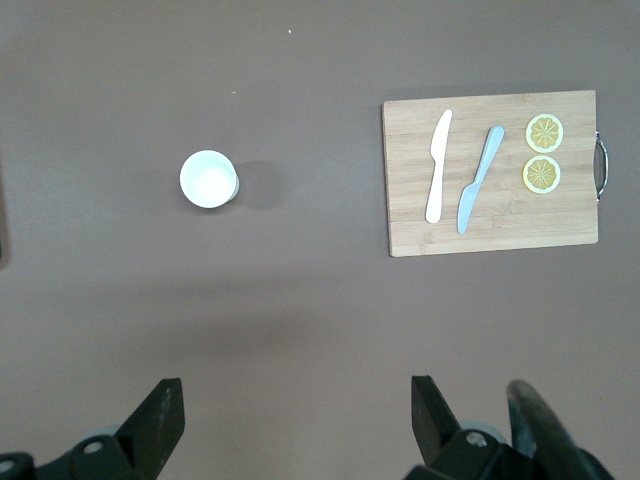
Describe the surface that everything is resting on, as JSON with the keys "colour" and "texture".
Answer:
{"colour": "grey", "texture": "smooth"}
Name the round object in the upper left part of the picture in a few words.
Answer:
a white cup
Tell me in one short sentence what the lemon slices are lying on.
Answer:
The lemon slices are lying on a wooden cutting board.
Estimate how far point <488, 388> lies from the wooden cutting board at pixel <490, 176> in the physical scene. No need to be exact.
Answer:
34cm
